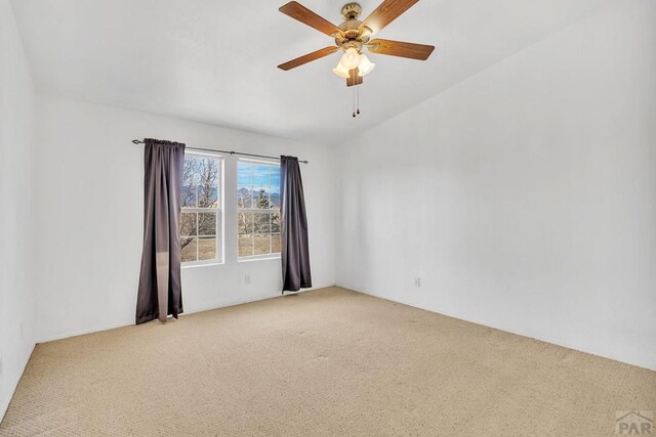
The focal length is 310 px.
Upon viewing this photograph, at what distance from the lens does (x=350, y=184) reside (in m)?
5.12

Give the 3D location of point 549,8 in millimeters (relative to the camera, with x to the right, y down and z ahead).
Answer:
(1847, -1749, 2609)

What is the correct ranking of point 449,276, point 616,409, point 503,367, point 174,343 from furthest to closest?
point 449,276, point 174,343, point 503,367, point 616,409

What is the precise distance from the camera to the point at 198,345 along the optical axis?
2959 mm

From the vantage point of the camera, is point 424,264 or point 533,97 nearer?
point 533,97

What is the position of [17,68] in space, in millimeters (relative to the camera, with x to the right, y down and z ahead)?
(-2190, -1064, 2215)

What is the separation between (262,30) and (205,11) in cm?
43

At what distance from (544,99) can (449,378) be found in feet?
8.82

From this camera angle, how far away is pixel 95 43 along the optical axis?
7.88 ft

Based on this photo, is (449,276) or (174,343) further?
(449,276)

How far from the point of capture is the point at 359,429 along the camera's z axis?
179 centimetres

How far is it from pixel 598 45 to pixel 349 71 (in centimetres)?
223

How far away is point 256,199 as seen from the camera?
15.3 ft

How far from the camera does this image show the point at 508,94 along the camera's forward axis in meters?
3.25

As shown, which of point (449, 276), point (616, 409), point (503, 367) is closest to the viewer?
point (616, 409)

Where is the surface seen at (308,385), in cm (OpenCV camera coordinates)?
(-14, 120, 226)

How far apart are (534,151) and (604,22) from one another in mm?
1149

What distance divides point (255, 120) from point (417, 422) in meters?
3.61

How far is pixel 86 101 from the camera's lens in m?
3.21

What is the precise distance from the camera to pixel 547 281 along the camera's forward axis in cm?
298

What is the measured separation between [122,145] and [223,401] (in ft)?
9.45

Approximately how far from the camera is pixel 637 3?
2.53 meters

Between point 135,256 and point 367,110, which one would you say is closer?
point 135,256
